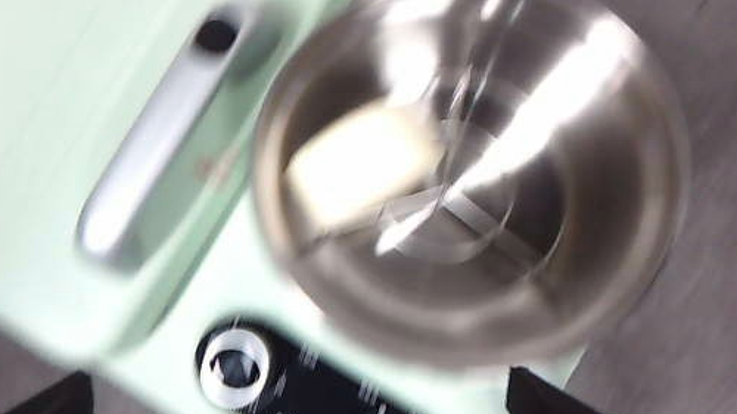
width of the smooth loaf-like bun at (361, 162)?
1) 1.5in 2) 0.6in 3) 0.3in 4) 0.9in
1

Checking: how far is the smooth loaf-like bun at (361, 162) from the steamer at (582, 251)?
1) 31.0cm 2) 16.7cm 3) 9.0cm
3

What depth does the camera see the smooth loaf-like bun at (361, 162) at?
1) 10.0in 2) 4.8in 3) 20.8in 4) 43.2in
1

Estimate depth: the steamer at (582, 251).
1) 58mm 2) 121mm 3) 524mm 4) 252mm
4

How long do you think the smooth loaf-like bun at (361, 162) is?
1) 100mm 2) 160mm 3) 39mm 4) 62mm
4

